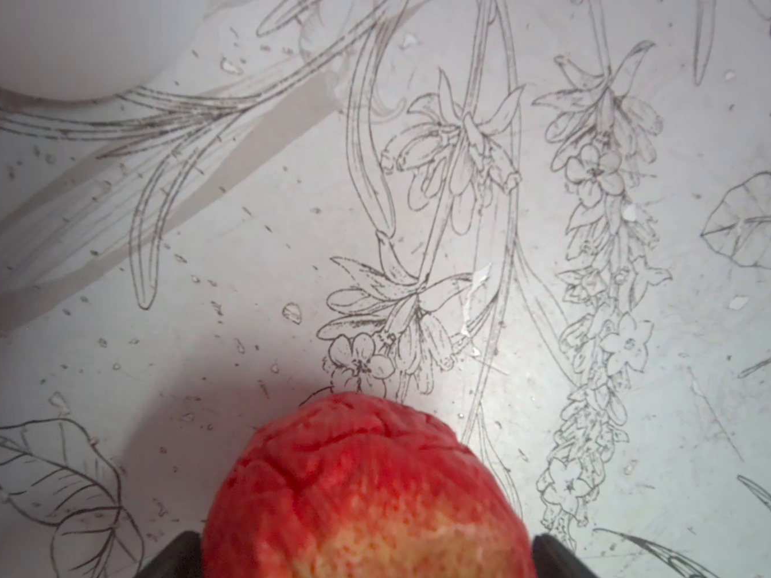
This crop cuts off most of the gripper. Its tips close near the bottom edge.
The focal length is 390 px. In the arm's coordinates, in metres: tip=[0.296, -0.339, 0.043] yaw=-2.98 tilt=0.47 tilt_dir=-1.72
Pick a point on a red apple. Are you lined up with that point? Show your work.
Red apple: pixel (370, 577)
Spot straight below the gripper: (370, 555)
Error right in the picture: about -0.004 m
Error up in the picture: about 0.014 m (measured parallel to the ground, though from here the point appears below the landing spot)
Picture right, in the arm's axes = (cos(yaw), sin(yaw)) = (cos(-2.98), sin(-2.98)) = (-0.987, -0.161)
Picture up, in the arm's axes = (-sin(yaw), cos(yaw)) = (0.161, -0.987)
Move = error right * picture right + error up * picture up = -0.004 * (-0.987, -0.161) + 0.014 * (0.161, -0.987) = (0.006, -0.013) m
New position = tip + move = (0.296, -0.339) + (0.006, -0.013) = (0.302, -0.352) m
Length of the move = sqrt(0.006^2 + (-0.013)^2) = 0.014 m
Lined up (within 0.02 m)? 0.014 < 0.02, so yes
